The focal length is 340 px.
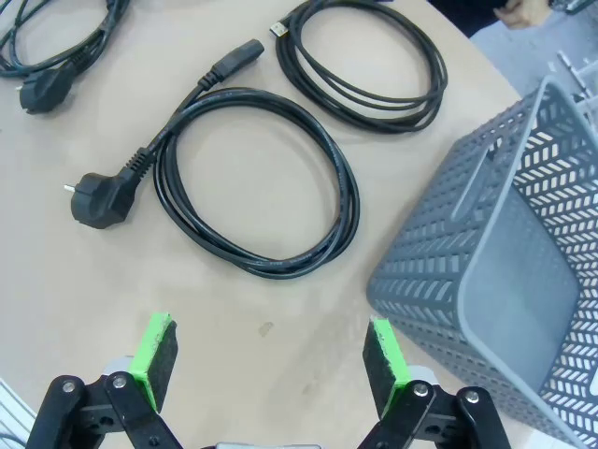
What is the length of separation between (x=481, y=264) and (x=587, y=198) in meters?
0.137

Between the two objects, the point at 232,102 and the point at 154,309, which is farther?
the point at 232,102

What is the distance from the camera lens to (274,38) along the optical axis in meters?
0.275

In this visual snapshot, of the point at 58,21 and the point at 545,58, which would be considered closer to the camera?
the point at 58,21

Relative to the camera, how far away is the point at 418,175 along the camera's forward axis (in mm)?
294

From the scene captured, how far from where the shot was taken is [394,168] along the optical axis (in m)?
0.288

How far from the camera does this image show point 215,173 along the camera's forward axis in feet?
0.821

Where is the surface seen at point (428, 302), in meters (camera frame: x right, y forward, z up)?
(0.071, 0.174, -0.038)

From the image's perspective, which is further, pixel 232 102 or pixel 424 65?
pixel 424 65

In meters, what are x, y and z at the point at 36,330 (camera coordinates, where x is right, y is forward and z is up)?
(-0.205, 0.202, -0.076)

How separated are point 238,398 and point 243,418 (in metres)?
0.018

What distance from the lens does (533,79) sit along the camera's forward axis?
1.606 metres

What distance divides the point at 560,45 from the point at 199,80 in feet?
9.768

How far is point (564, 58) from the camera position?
1774 mm

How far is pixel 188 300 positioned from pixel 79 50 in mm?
226

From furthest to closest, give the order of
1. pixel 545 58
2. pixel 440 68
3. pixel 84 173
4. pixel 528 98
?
1. pixel 545 58
2. pixel 440 68
3. pixel 84 173
4. pixel 528 98

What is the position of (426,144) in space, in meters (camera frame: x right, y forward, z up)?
(0.121, 0.300, 0.084)

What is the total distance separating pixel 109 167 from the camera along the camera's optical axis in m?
0.230

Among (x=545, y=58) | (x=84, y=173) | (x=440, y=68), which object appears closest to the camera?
(x=84, y=173)

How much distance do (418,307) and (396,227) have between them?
106mm

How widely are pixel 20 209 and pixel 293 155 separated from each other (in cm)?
23.2

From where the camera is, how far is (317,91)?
0.269 m

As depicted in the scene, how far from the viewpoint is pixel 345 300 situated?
0.264 m
